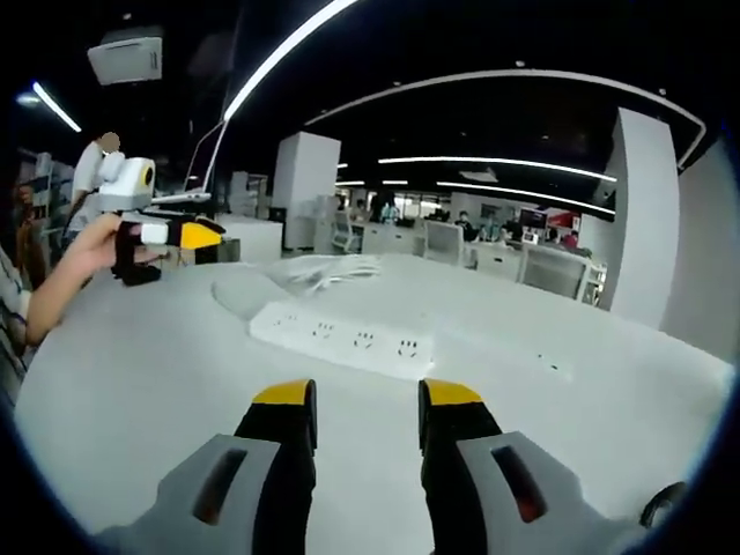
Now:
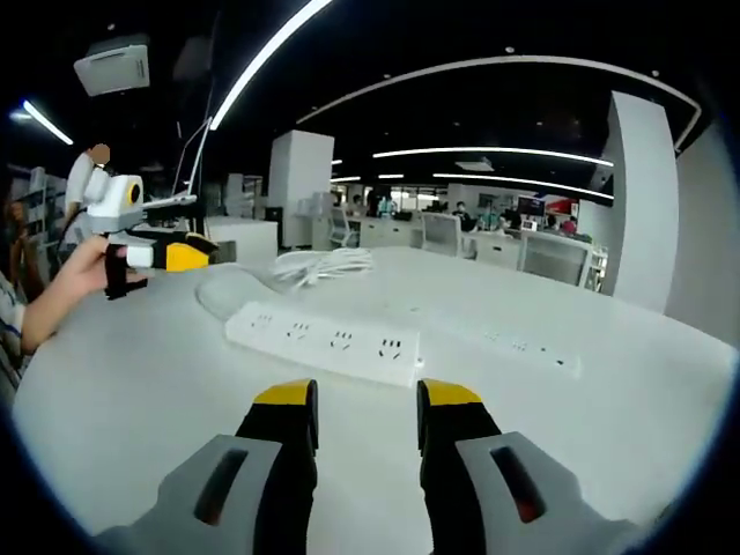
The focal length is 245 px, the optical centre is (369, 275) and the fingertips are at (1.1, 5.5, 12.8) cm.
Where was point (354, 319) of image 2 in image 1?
[368, 322]
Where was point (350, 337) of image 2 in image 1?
[372, 337]
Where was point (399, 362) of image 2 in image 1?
[415, 361]
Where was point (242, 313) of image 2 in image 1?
[264, 313]
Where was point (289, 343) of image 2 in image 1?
[315, 342]
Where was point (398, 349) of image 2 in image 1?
[414, 349]
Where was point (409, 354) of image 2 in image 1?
[424, 354]
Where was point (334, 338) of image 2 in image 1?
[357, 338]
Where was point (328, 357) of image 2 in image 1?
[352, 355]
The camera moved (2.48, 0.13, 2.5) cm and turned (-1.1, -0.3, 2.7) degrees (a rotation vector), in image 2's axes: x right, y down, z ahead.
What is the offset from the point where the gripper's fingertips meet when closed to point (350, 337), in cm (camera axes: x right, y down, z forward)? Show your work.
Match in image 1: (372, 337)
Lens distortion: small
Without the rotation = (372, 337) rotated by (1.1, 0.3, -2.7) degrees = (376, 332)
Parallax in x = 376 - 350 = 26 px
Pixels from centre = 376 - 369 = 7 px
Depth = (focal length * move right - pixels from centre * move ahead) / parallax = (245 * 2.48 - 7 * 2.5) / 26 = (607.6 - 17.5) / 26 = 590.1 / 26 = 22.7 cm
Right of the camera: about -1.7 cm
Down from the camera: about 5.9 cm
Offset = (right, down, depth) - fingertips = (-1.7, 5.9, 22.7) - (1.1, 5.5, 12.8) = (-2.8, 0.4, 9.9) cm
Would closing now pinch that exact spot? no
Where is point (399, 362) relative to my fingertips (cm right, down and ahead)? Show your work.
Match in image 1: (415, 361)
Lens distortion: too large to triangulate
Estimated depth: about 21.2 cm
Right of the camera: about 2.8 cm
Down from the camera: about 8.0 cm
Offset = (right, down, depth) - fingertips = (2.8, 8.0, 21.2) - (1.1, 5.5, 12.8) = (1.7, 2.5, 8.4) cm
Would closing now pinch that exact spot? no
